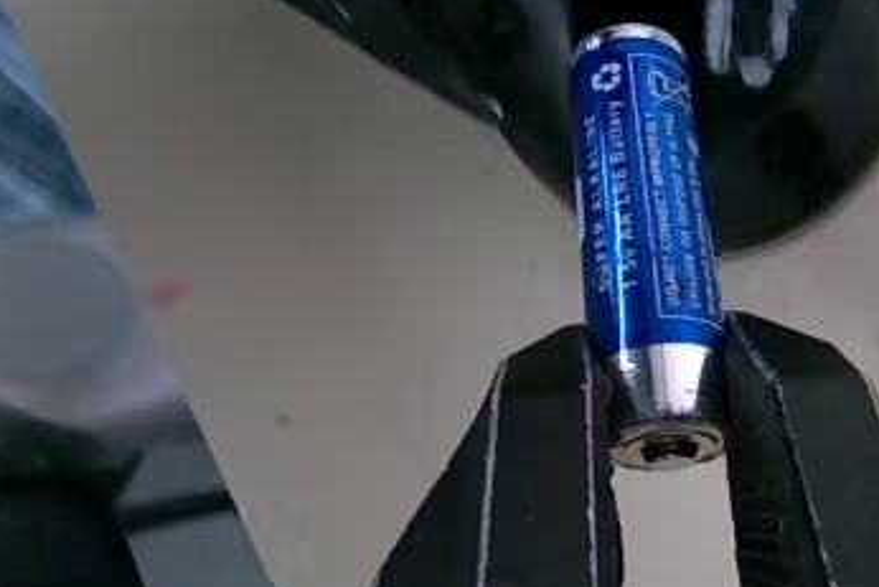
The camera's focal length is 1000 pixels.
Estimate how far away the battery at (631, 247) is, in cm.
10.6
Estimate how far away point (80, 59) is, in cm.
20.5
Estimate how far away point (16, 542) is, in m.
0.325
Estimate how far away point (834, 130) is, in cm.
14.2
